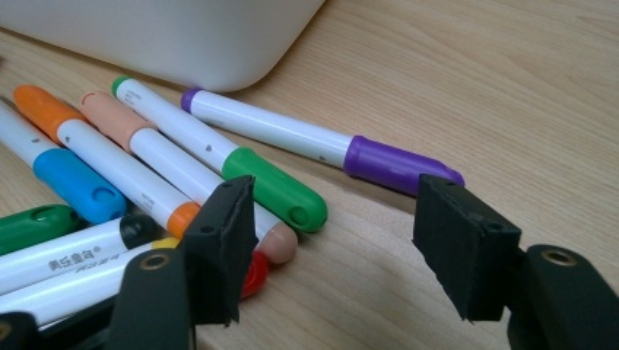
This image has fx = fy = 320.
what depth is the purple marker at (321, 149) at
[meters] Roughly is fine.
0.14m or so.
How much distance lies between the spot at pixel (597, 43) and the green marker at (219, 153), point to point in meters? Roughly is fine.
Close to 0.21m.
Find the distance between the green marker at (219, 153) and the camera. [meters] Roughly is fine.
Roughly 0.13m from the viewpoint.
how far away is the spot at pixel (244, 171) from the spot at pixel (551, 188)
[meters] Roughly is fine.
Around 0.13m, point to point.
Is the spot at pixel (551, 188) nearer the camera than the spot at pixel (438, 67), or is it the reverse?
That's the spot at pixel (551, 188).
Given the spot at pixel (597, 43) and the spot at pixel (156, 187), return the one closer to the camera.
the spot at pixel (156, 187)
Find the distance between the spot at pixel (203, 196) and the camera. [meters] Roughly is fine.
It's 0.13m away.
